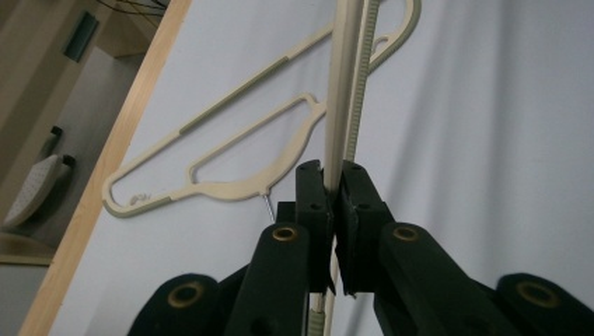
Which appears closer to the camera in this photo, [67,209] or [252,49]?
[252,49]

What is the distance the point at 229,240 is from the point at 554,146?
9.86 inches

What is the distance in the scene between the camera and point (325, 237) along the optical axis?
8.0cm

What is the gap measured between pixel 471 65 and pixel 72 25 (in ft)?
4.906

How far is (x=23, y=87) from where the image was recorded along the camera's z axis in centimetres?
109.3

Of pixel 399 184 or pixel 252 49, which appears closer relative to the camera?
pixel 399 184

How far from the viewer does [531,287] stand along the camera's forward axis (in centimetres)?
5.7

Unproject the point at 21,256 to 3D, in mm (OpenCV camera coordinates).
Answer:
(-1014, 333, 1112)

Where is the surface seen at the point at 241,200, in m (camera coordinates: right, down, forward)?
(-0.051, 0.032, 0.282)

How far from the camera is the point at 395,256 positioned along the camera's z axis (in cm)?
6.4

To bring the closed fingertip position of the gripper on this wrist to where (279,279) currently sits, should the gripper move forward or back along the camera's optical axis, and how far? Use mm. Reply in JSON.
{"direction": "back", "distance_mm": 54}

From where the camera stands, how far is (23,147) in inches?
43.79

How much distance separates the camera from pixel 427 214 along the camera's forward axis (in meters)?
0.208

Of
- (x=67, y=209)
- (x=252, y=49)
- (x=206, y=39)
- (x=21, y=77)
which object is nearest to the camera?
(x=252, y=49)

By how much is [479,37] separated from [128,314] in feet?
1.307

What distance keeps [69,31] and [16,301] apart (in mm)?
1038

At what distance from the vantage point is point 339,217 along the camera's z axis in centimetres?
9.1

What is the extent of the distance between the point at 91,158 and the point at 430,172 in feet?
5.670

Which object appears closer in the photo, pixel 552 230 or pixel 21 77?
pixel 552 230

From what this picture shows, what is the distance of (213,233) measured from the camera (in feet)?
0.927

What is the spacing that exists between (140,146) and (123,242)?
0.120 metres

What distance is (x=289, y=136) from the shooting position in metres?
0.285

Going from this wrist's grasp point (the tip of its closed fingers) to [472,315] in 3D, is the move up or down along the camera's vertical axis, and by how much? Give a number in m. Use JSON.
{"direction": "down", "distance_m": 0.017}

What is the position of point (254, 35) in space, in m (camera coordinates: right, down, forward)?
(-0.050, -0.158, 0.363)

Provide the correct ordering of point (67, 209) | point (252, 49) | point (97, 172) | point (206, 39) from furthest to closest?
point (67, 209), point (97, 172), point (206, 39), point (252, 49)

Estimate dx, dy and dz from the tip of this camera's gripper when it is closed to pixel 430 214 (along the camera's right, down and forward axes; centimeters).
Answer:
(8.1, 2.6, 9.4)

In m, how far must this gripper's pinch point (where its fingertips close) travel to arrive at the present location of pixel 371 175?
0.132
